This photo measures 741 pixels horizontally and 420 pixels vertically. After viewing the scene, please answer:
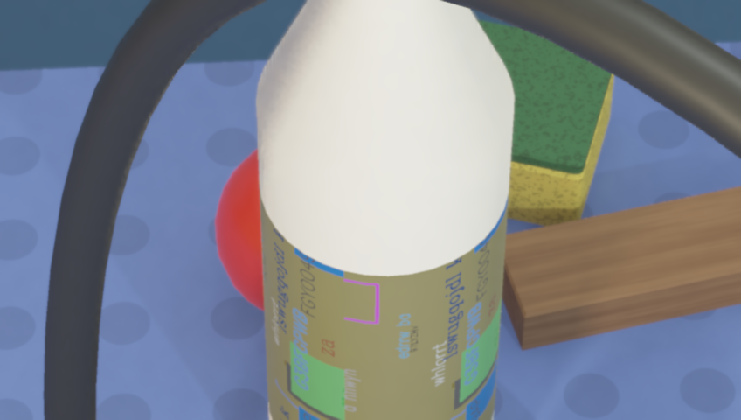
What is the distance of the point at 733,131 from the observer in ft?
1.655

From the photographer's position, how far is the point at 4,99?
106.1 centimetres

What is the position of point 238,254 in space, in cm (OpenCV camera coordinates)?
(-4.6, 1.5, 95.7)

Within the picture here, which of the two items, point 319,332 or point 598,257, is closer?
point 319,332

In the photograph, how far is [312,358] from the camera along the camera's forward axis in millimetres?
856

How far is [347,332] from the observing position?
83.7 cm

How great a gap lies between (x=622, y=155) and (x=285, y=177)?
0.272 m

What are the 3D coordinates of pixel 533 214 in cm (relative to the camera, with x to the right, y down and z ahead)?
(6.0, 0.2, 101.6)

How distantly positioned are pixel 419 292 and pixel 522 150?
0.182 m

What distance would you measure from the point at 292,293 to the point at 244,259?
0.389 ft

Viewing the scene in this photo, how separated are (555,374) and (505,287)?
0.121ft

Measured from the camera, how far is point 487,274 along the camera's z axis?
2.754ft

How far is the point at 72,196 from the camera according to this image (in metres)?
0.686

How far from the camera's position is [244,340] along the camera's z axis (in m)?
0.986

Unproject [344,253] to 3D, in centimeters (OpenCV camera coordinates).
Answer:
(-0.8, 1.3, 80.8)

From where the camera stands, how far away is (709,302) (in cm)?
99.1

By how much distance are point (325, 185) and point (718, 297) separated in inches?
9.73

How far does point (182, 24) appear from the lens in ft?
1.977

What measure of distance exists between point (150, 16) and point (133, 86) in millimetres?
27

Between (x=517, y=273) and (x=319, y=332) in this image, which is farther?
(x=517, y=273)

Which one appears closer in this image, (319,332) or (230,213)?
(319,332)
